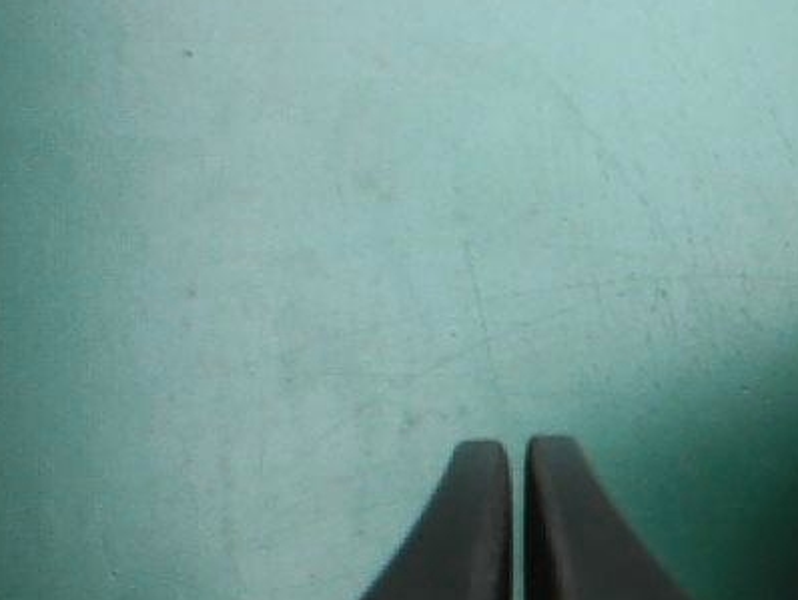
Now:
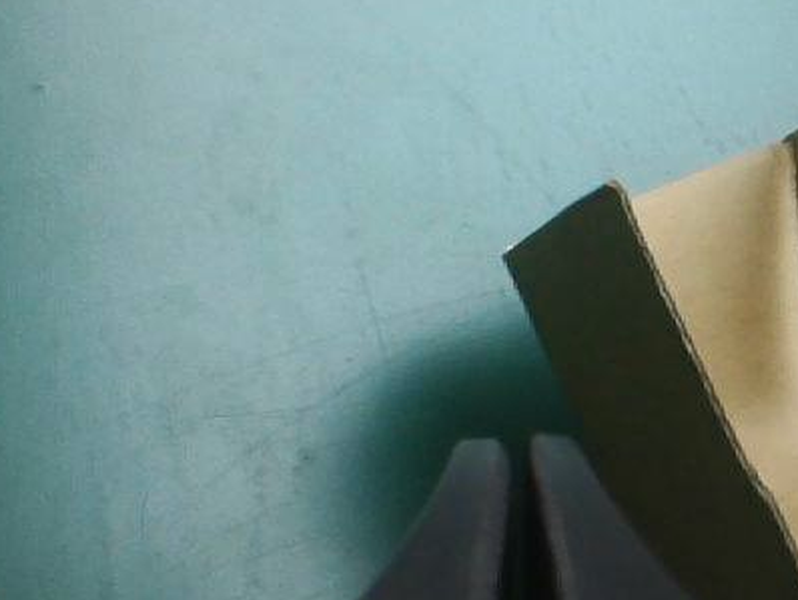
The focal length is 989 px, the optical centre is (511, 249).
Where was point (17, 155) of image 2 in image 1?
[166, 114]
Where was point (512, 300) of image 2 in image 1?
[604, 293]
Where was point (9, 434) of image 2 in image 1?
[147, 371]
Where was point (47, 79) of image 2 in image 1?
[195, 46]
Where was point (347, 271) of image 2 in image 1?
[456, 252]
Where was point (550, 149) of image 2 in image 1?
[646, 155]
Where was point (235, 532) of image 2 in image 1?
[344, 484]
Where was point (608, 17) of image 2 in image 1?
[707, 34]
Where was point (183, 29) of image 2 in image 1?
[319, 11]
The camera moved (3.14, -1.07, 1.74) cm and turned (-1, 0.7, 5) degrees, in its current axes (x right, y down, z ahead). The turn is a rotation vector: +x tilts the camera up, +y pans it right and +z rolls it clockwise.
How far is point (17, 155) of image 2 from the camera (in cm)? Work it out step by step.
Match in image 1: (166, 114)
Lens distortion: small
Without the rotation = (166, 114) rotated by (1, -0.7, -5) degrees = (140, 127)
Disparity in x = 140 - 17 = 123 px
Pixels from centre = 140 - 511 = -371 px
Depth = (focal length * move right - pixels from centre * move ahead) / disparity = (989 * 3.14 - (-371) * 1.74) / 123 = (3105.46 - (-645.54)) / 123 = 3751 / 123 = 30.5 cm
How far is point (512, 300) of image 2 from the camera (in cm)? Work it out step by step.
Match in image 1: (604, 293)
Lens distortion: small
Without the rotation = (604, 293) rotated by (1, -0.7, -5) degrees = (595, 268)
Disparity in x = 595 - 512 = 83 px
Pixels from centre = 595 - 511 = 84 px
Depth = (focal length * move right - pixels from centre * move ahead) / disparity = (989 * 3.14 - 84 * 1.74) / 83 = (3105.46 - 146.16) / 83 = 2959.3 / 83 = 35.7 cm
